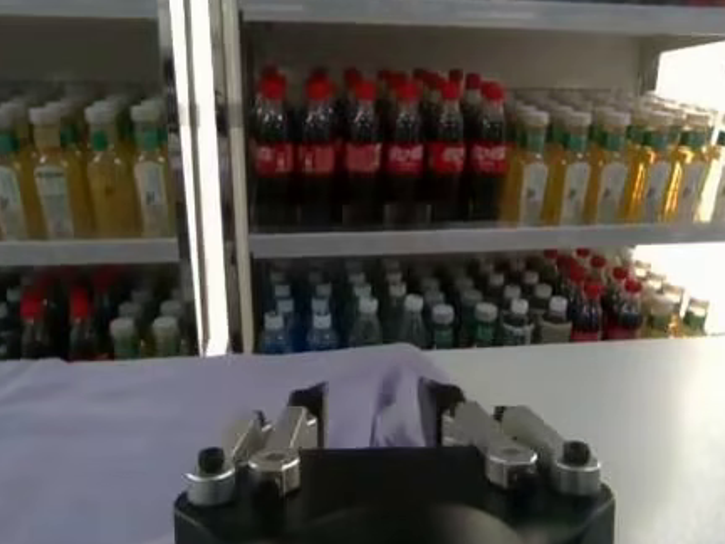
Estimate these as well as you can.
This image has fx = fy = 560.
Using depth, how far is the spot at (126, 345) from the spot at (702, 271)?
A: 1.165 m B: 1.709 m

A

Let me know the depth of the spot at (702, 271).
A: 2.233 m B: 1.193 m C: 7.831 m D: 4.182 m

B

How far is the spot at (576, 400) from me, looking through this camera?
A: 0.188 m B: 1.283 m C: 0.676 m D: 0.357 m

D

